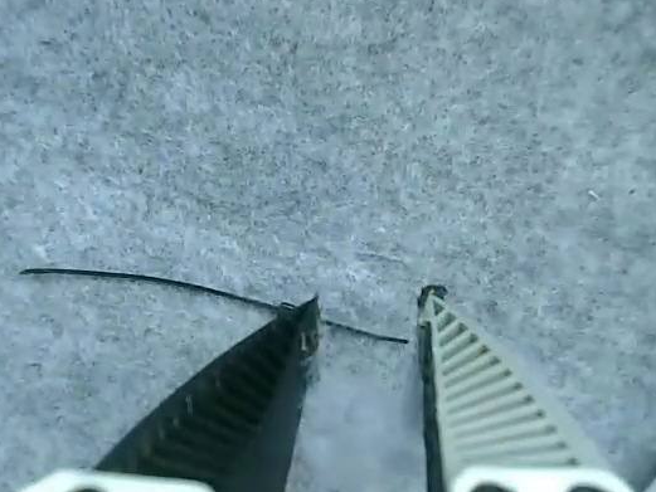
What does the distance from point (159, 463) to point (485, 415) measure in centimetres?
4.9

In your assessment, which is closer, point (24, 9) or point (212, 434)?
point (212, 434)

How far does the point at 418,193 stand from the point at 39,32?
0.111 meters

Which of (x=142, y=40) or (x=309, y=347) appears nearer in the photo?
(x=309, y=347)

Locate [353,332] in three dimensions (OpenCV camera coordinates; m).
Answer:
(0.007, 0.024, 0.161)

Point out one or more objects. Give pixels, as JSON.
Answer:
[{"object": "black cable", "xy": [149, 278]}]

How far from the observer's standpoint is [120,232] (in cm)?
16.2

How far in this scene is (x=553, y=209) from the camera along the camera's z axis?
15.1 cm

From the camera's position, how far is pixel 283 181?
0.156 meters

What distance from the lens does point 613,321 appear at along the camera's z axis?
155 millimetres

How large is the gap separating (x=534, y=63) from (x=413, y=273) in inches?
2.49

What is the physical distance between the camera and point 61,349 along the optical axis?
169mm

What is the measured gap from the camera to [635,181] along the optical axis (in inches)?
5.83

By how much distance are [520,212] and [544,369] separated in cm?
4.5

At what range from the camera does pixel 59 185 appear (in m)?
0.161

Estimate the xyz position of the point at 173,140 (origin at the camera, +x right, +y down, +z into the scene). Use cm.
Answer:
(-4.2, -2.9, 15.6)

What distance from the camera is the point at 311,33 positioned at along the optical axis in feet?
0.488

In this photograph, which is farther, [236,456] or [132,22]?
[132,22]
